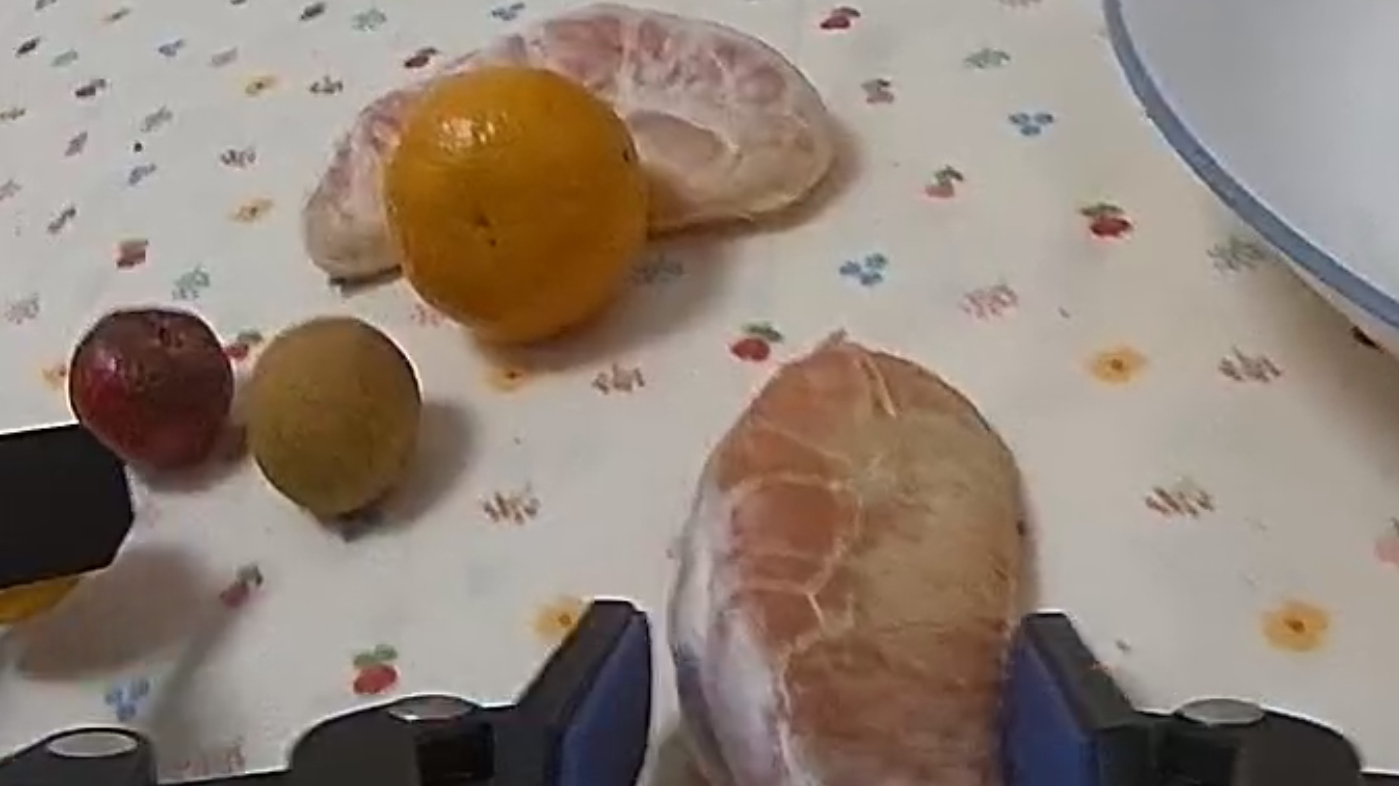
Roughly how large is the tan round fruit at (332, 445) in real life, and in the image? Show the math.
True size: about 2.7 cm
Edges: (332, 317), (332, 516)
Size in pixels = 516 - 317 = 199 px
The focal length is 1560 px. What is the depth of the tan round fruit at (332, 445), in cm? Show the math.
Depth = focal length * true size / size in pixels = 1560 * 2.7 / 199 = 21.2 cm
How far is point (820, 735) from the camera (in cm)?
13.9
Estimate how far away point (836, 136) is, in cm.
25.9
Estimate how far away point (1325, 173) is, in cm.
21.5
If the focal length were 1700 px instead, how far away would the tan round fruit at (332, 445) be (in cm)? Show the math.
Depth = focal length * true size / size in pixels = 1700 * 2.7 / 199 = 23.1 cm
